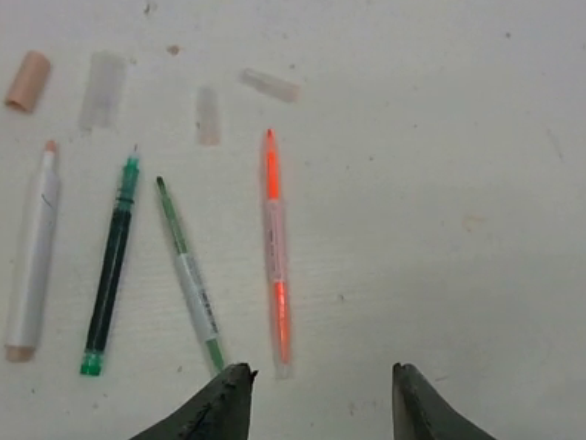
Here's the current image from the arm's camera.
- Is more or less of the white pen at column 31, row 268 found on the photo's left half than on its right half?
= more
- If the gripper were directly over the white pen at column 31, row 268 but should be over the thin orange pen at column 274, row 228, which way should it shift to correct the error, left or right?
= right
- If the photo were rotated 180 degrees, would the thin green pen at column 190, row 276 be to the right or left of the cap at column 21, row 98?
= left
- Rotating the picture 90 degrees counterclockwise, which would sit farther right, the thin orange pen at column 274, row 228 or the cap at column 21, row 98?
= the thin orange pen
